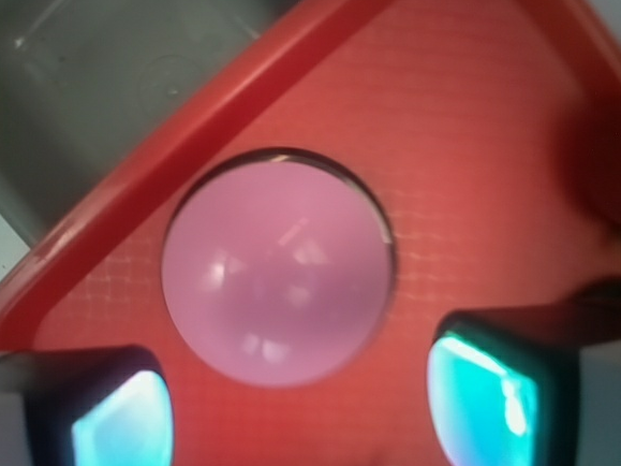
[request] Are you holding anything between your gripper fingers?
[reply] No, they're empty.
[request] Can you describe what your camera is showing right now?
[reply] I'm looking down at a round, shiny pink object with a dark rim, resting on a red textured surface. A raised red edge runs diagonally past it, with a grey area beyond. My two gripper fingers, with glowing blue-green patches, show at the bottom of the view.
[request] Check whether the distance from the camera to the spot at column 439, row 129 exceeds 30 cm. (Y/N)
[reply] N
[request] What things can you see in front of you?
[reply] A round pink object, a red textured surface with a raised edge, a grey area, and my gripper fingers.
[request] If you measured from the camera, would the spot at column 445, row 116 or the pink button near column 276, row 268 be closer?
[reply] The pink button near column 276, row 268
